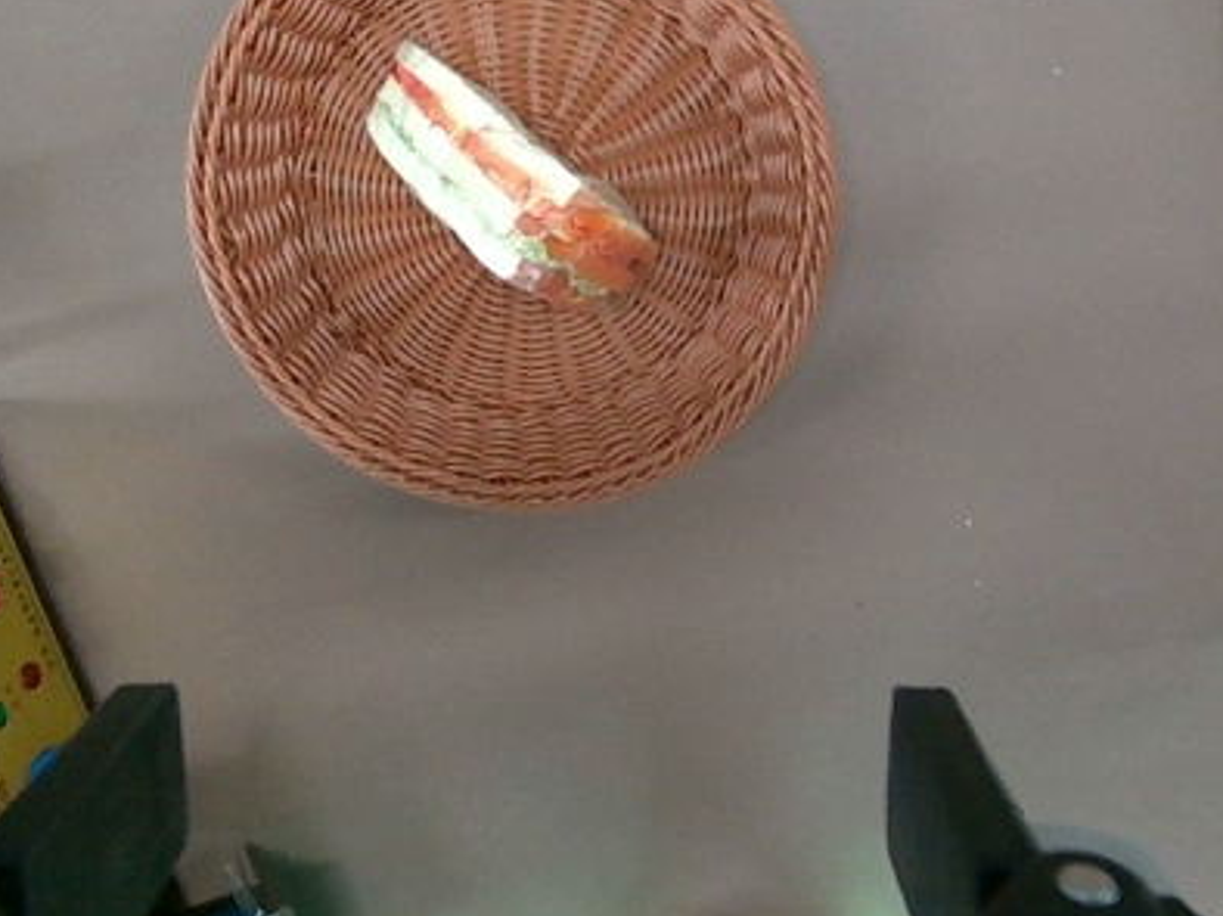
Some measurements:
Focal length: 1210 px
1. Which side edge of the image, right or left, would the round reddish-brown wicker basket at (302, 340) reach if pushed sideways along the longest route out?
right
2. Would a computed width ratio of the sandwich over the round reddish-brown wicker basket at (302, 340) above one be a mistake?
yes
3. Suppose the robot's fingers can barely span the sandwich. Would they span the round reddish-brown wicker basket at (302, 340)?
no
